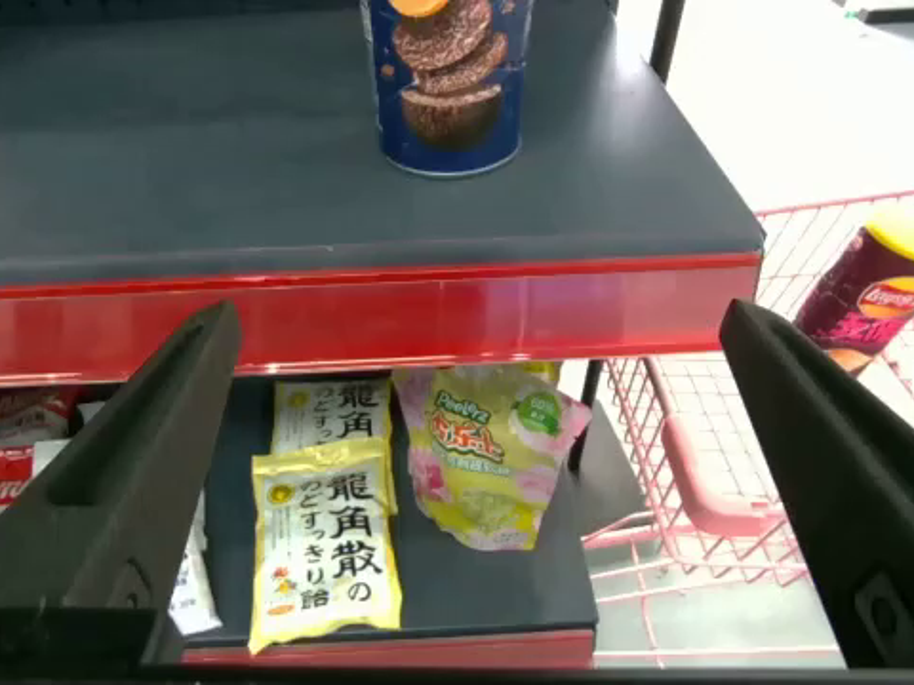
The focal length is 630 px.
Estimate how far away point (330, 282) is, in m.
0.234
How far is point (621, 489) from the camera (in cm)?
102.5
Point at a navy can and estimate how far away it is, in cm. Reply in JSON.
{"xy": [446, 44], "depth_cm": 23.6}
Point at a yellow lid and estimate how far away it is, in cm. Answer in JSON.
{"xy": [909, 229], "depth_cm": 45.3}
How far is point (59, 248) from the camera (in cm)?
23.9
